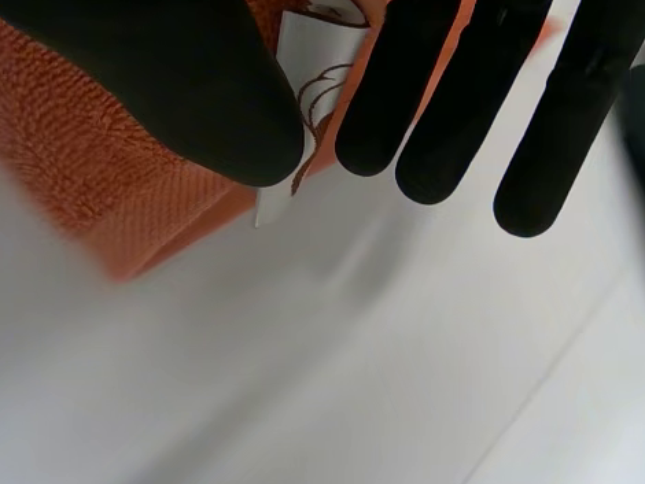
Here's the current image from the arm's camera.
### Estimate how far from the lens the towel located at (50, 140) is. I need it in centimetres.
15.5 cm

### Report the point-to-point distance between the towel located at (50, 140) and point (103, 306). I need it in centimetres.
4.9 cm

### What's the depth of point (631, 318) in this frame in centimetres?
27.3 cm

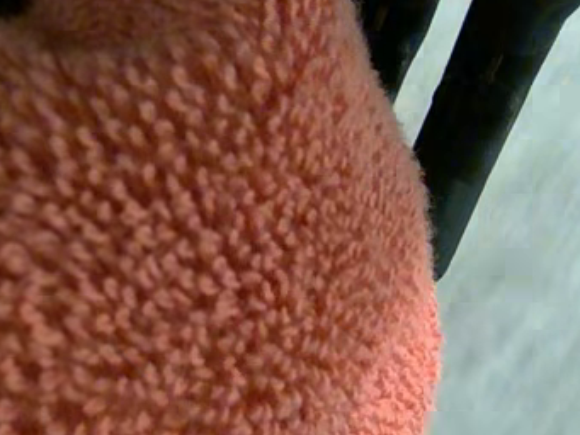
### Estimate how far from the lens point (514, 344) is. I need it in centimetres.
56.0 cm

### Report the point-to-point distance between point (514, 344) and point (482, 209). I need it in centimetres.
11.4 cm

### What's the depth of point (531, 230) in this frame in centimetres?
59.6 cm

